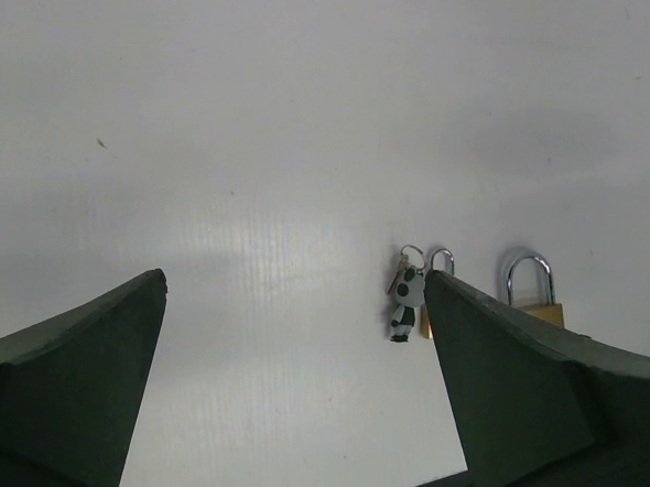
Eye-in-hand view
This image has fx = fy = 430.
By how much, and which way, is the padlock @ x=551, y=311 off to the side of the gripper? right: 22.0 cm
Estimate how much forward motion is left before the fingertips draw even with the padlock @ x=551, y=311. about 10.0 cm
